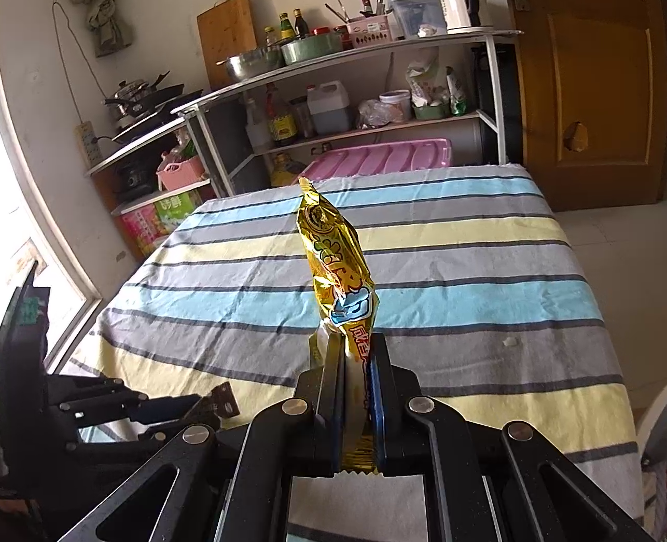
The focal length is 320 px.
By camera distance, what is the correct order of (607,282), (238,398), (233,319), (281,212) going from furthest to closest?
(607,282) > (281,212) > (233,319) > (238,398)

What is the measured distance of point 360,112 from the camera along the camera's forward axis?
116.5 centimetres

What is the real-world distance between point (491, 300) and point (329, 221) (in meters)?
0.17

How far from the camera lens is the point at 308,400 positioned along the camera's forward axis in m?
0.08

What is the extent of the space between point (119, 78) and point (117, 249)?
964 millimetres

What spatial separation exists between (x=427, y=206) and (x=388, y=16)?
94.1 cm

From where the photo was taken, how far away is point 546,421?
0.464 ft

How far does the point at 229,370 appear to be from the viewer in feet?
0.81

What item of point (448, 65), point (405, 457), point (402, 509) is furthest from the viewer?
point (448, 65)

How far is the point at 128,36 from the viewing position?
1.10m

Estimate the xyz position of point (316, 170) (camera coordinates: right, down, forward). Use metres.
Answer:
(-0.063, -0.362, 1.114)

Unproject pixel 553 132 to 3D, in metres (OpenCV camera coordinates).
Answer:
(0.786, -0.500, 0.870)

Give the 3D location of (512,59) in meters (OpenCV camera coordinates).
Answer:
(0.614, -0.743, 0.805)

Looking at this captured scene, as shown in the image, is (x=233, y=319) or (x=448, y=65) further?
(x=448, y=65)

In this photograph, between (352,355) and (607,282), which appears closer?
(352,355)

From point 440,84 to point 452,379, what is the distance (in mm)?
1185

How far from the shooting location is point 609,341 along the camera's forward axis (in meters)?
0.16

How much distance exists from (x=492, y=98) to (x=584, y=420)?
3.976 ft

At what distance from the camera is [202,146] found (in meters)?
1.03

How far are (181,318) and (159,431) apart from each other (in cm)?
17.8

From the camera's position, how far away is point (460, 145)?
1196 mm

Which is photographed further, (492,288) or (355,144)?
(355,144)

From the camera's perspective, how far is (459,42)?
80.0 cm
